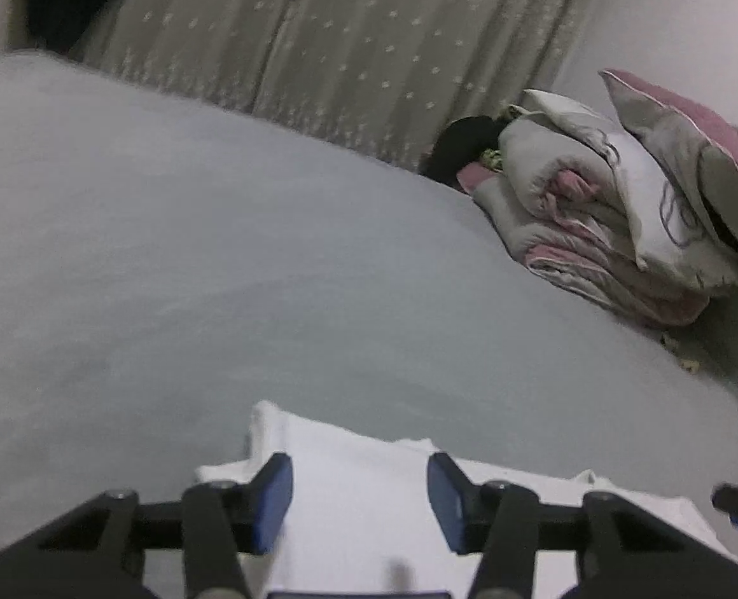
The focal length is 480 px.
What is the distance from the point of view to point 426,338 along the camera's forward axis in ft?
1.34

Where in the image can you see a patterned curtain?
(332, 11)

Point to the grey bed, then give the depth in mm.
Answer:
(174, 259), 353 mm

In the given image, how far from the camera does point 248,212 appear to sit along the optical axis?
51.1 centimetres

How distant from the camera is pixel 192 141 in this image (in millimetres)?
722

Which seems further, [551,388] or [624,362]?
[624,362]

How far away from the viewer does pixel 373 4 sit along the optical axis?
190.8cm

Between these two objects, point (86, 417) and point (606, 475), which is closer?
point (86, 417)

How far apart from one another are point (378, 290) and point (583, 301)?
543 mm

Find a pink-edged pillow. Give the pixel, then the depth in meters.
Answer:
(714,176), 0.645 meters

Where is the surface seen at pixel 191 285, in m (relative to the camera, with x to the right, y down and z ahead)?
(-0.128, -0.012, 0.329)

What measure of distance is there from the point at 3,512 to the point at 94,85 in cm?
112.7

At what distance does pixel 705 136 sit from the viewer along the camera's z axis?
0.66m

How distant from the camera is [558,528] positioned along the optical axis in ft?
0.29

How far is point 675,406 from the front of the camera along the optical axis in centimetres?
54.7

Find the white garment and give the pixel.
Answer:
(357, 512)

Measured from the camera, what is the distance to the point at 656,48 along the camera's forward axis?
1.51 metres

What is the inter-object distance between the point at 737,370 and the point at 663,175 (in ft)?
1.40

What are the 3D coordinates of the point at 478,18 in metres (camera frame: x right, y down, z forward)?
(0.522, -1.364, 1.965)

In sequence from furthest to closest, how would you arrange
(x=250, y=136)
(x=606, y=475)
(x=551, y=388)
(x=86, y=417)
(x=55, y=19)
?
(x=55, y=19), (x=250, y=136), (x=551, y=388), (x=606, y=475), (x=86, y=417)

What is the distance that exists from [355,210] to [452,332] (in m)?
0.32
